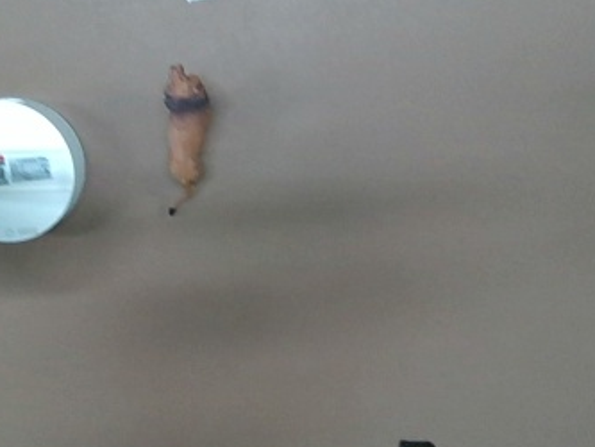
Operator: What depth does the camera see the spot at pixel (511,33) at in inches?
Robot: About 22.7 inches
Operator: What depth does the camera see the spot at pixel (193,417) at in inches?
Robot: About 25.3 inches
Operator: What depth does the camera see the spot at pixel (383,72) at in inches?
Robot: About 22.7 inches
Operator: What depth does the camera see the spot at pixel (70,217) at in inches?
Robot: About 23.3 inches
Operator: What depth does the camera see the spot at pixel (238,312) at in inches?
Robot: About 24.4 inches
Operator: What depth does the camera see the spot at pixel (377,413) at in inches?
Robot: About 25.6 inches
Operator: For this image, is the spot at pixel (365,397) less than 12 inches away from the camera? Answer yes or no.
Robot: No
